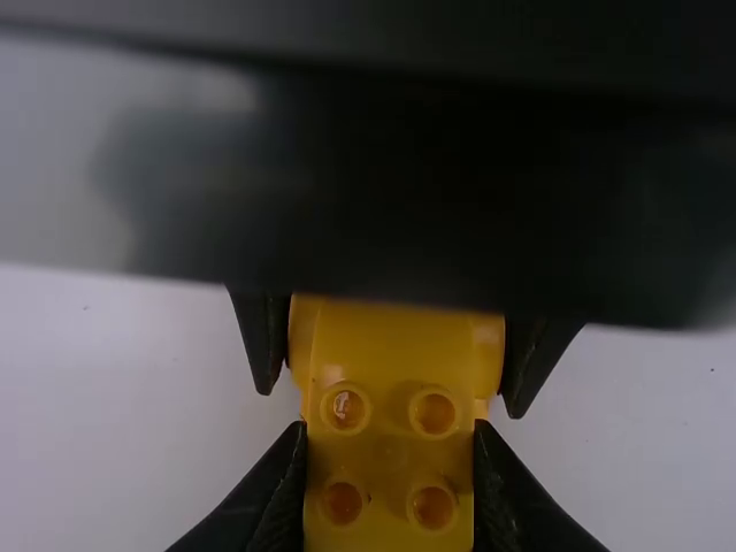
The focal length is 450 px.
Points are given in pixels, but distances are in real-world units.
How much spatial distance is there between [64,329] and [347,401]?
0.118 meters

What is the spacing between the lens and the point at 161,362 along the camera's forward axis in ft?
0.476

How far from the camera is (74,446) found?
5.63 inches

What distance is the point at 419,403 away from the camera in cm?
8.3

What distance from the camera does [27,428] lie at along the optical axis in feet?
0.473

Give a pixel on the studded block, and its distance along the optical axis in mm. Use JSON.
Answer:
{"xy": [391, 466], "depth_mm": 80}

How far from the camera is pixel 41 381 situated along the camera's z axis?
146mm

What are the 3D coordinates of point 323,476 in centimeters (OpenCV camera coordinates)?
(-1.0, 3.5, 8.1)

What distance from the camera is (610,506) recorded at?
0.439 ft

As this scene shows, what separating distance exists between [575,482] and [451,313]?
8.4cm

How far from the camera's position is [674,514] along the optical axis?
0.436ft

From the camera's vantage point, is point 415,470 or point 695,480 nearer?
point 415,470

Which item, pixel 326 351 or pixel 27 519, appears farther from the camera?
pixel 27 519

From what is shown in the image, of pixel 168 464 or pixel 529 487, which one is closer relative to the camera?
pixel 529 487

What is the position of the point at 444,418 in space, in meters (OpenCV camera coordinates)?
(0.012, 0.025, 0.082)

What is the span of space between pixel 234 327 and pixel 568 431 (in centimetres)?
11.0

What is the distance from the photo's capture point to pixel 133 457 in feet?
0.465
